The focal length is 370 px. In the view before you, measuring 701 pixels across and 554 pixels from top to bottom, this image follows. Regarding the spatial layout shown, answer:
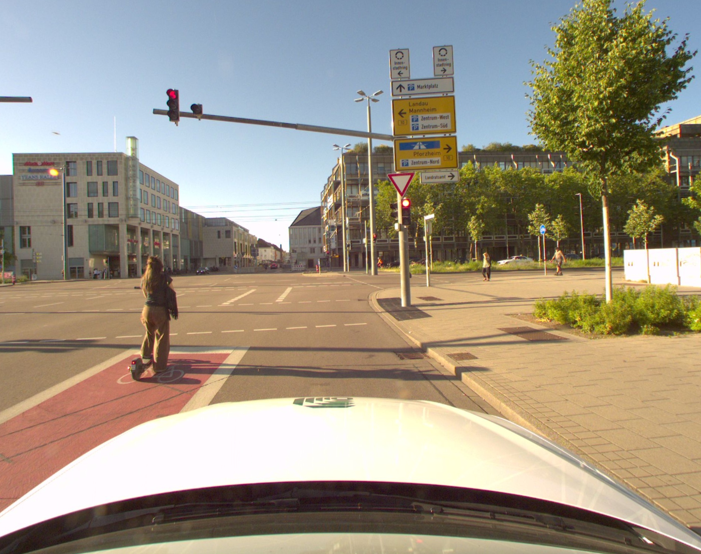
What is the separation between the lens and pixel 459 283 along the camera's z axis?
65.1ft

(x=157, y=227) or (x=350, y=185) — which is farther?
(x=157, y=227)

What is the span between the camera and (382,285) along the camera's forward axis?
19986mm

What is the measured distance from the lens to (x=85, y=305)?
41.5ft

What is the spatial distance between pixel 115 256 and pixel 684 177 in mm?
112371

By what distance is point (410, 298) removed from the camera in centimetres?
1365

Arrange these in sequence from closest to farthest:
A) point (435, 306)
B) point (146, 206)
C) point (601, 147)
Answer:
point (601, 147) → point (435, 306) → point (146, 206)

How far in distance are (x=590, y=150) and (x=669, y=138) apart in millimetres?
1243

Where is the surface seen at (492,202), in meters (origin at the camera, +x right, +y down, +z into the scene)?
(20.51, -10.75, 55.15)

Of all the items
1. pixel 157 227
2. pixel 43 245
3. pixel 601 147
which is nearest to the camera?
pixel 601 147

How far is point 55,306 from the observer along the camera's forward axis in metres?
12.7

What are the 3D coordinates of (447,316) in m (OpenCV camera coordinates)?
(2.30, 0.92, 9.13)

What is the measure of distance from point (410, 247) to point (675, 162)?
5355 cm

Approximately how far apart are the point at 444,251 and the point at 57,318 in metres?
69.1

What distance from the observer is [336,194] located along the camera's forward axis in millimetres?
72815

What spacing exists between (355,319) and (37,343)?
659cm

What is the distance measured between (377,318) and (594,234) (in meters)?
79.3

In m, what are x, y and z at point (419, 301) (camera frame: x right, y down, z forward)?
(2.22, 0.79, 12.43)

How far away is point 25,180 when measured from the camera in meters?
54.9

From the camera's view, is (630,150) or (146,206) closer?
(630,150)

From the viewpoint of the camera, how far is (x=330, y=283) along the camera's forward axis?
22.6m

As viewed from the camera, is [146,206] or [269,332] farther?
[146,206]

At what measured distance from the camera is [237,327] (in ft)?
26.6
